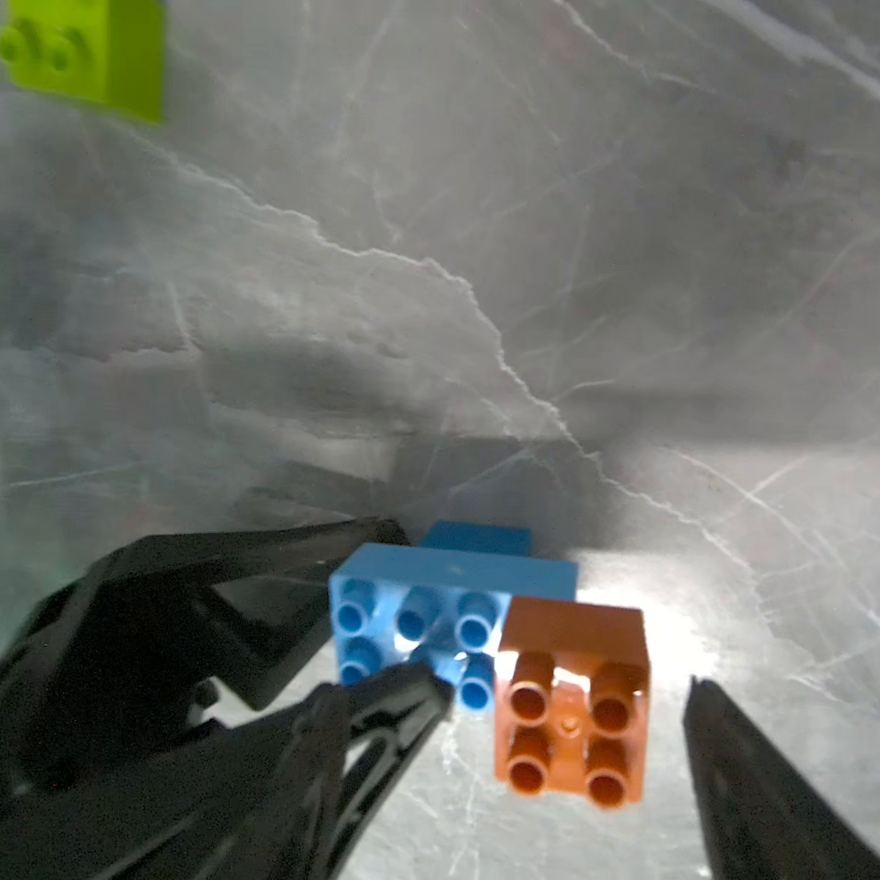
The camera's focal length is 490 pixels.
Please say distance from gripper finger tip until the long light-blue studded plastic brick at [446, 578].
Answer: 0.035 m in a straight line.
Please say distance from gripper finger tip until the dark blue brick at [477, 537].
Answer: 0.063 m in a straight line.
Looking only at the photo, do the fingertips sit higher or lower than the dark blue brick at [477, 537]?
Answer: In the photo, the fingertips appear lower than the dark blue brick at [477, 537].
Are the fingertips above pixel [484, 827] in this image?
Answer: Yes.
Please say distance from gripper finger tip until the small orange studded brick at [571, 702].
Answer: 0.016 m in a straight line.
